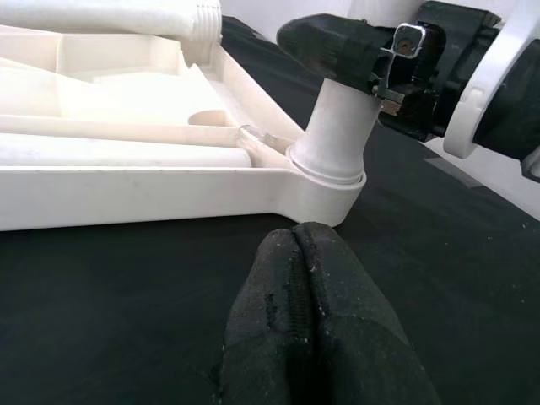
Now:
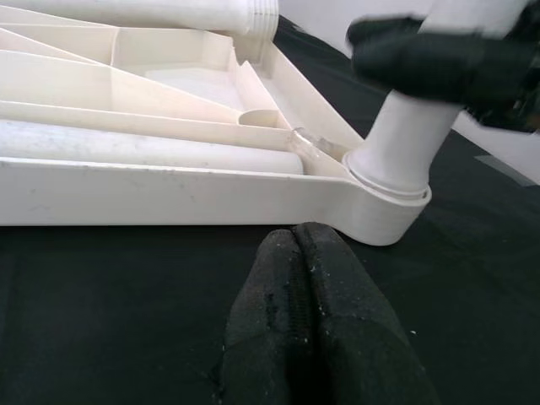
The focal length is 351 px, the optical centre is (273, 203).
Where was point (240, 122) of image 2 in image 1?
[190, 123]
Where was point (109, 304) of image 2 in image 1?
[70, 298]
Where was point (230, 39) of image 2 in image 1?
[178, 43]
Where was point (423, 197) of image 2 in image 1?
[360, 180]
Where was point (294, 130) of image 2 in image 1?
[241, 127]
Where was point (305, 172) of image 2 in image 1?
[252, 165]
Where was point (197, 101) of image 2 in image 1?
[146, 104]
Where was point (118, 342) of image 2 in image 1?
[82, 331]
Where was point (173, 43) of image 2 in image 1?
[120, 48]
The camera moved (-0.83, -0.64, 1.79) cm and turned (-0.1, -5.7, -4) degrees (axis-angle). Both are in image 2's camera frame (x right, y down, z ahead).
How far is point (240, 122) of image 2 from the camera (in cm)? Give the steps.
In image 1: (190, 123)
Lens distortion: small
With the camera's turn undone = (190, 123) rotated by (0.1, 5.7, 4) degrees = (232, 119)
Parallax in x = 232 - 240 = -8 px, too small to triangulate
Depth by eye: about 23.3 cm
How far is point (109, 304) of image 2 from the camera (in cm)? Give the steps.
In image 1: (70, 298)
Lens distortion: small
With the camera's turn undone = (70, 298) rotated by (0.1, 5.7, 4) degrees = (109, 280)
Parallax in y = 280 - 304 = -24 px
Pixels from centre = 280 - 203 = 77 px
Depth = (focal length * move down - pixels from centre * move ahead) / parallax = (351 * (-0.64) - 77 * 1.79) / (-24) = (-224.64 - 137.83) / (-24) = -362.47 / (-24) = 15.1 cm
